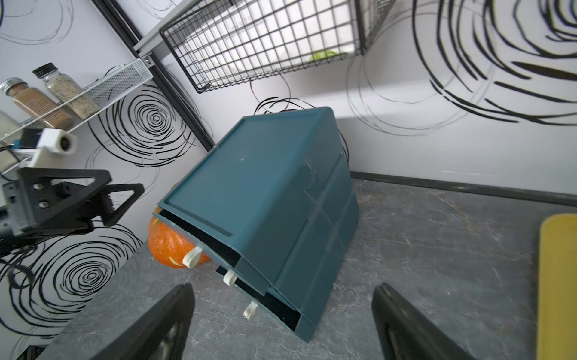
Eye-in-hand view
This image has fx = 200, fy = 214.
Input: What's the spacing between the jaw tips and the orange pumpkin located at column 169, row 246?
Options: 40.2 cm | 86.2 cm | 18.8 cm
Output: 40.2 cm
